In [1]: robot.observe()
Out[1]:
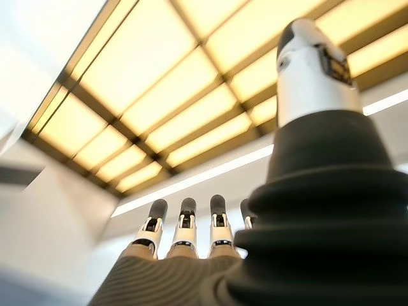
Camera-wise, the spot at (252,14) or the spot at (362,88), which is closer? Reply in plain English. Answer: The spot at (252,14) is the nearer one.
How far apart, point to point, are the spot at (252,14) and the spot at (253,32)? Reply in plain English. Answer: approx 4.9 centimetres
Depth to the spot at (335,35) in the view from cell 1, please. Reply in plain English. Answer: 63.8 centimetres.
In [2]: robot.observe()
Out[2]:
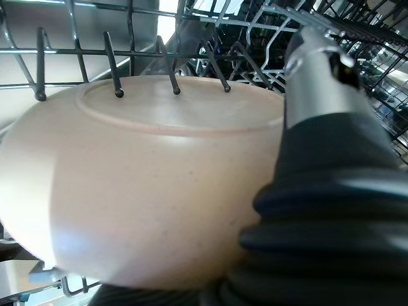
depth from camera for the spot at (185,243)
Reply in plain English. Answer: I'd say 5.9 centimetres.
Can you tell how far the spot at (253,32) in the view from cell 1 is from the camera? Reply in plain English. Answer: Maybe 63.3 centimetres.
